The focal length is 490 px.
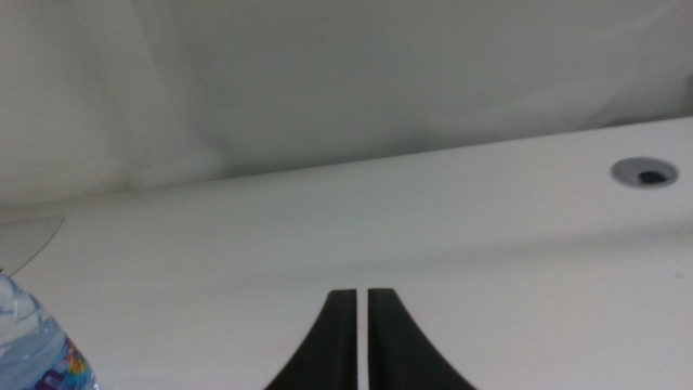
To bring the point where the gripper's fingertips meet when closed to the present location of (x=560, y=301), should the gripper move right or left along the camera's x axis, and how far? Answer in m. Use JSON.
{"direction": "right", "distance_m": 0.149}

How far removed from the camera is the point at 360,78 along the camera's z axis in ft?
1.885

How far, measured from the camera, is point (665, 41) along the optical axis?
0.544 meters

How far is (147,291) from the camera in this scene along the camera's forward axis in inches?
17.85

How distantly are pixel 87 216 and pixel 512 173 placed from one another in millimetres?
496

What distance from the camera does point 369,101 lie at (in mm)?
590

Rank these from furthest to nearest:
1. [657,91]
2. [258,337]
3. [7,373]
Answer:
[657,91] → [258,337] → [7,373]

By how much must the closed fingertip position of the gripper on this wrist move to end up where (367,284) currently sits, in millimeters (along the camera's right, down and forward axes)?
(11, 44, 291)

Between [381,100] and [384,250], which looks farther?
[381,100]

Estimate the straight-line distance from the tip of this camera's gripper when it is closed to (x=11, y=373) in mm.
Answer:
277

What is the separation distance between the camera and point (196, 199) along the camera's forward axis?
0.589 meters

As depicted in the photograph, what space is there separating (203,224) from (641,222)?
1.400 ft

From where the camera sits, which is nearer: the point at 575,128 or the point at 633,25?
the point at 633,25

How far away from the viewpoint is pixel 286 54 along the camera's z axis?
1.845ft

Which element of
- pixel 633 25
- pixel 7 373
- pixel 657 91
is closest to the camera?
pixel 7 373

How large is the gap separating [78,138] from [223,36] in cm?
24.0

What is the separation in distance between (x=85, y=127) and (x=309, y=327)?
425 mm

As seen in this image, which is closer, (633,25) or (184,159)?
(633,25)

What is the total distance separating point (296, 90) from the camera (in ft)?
1.925

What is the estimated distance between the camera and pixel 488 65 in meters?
0.561

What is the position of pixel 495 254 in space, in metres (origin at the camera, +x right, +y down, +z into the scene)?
(0.126, 0.051, 0.415)

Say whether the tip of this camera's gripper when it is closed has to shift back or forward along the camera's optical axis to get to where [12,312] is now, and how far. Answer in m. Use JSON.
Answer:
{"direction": "forward", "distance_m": 0.178}

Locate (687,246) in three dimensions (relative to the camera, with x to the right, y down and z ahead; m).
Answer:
(0.268, 0.041, 0.387)

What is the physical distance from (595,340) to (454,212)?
0.592 feet

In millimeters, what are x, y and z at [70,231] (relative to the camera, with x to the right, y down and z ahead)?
(-318, 43, 569)

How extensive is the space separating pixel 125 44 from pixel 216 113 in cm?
12.3

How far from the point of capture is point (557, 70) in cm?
56.2
